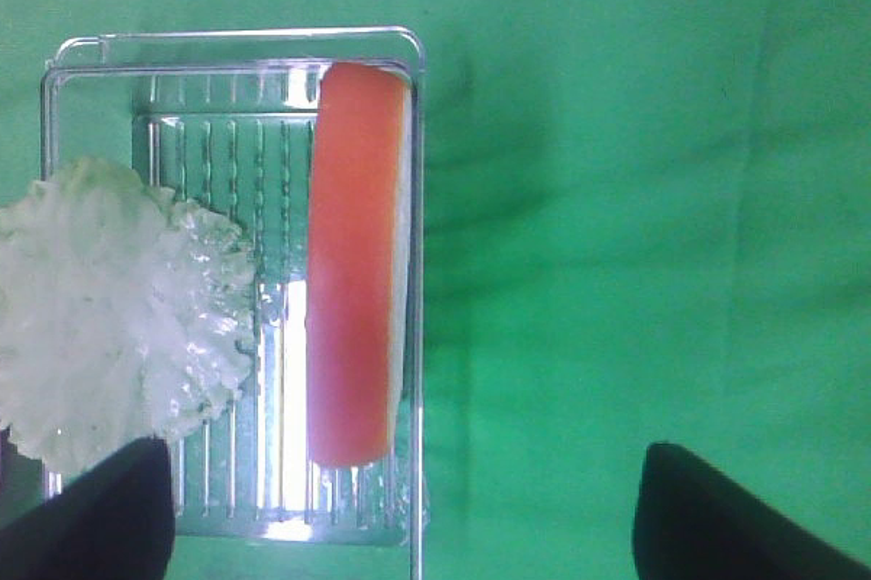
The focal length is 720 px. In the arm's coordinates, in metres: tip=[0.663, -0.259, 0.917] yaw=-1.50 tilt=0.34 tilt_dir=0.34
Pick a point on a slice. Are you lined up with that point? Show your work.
Slice: pixel (360, 173)
Going straight down, the gripper lands at: (436, 367)
Gap right in the picture ≈ -0.015 m
Gap up in the picture ≈ 0.059 m
Picture right, in the arm's axes = (cos(yaw), sin(yaw)) = (cos(-1.50), sin(-1.50)) = (0.071, -0.997)
Picture up, in the arm's axes = (-sin(yaw), cos(yaw)) = (0.997, 0.071)
Move = gap right × picture right + gap up × picture up = -0.015 × (0.071, -0.997) + 0.059 × (0.997, 0.071) = (0.058, 0.019) m
Goal = tip + move = (0.663, -0.259) + (0.058, 0.019) = (0.721, -0.240) m
Distance to move = √(0.058² + 0.019²) = 0.061 m
Lined up (within 0.02 m)? 0.061 ≥ 0.02, so no
